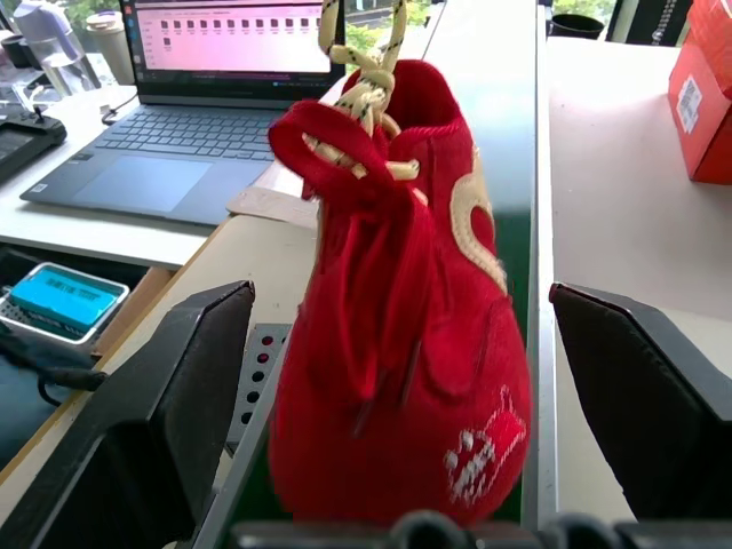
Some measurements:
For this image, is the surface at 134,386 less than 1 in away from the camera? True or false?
False

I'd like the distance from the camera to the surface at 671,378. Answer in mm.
66 mm

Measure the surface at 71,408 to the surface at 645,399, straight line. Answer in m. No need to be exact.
0.25 m

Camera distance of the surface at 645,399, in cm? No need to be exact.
7 cm

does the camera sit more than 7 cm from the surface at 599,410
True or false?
True

